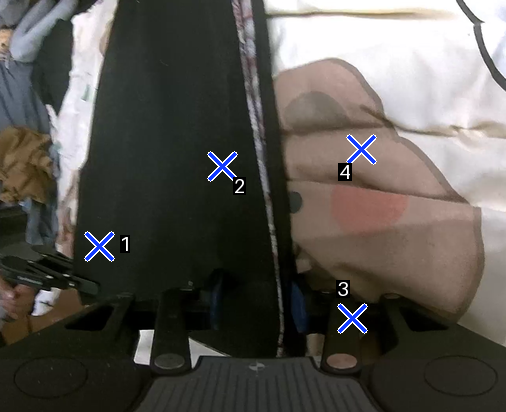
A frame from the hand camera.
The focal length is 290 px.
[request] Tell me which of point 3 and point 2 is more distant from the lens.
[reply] Point 2.
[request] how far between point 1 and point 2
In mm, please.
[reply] 225 mm.
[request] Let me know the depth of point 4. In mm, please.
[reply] 129 mm.
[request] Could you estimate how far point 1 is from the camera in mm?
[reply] 306 mm.
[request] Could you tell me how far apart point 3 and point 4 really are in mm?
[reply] 83 mm.
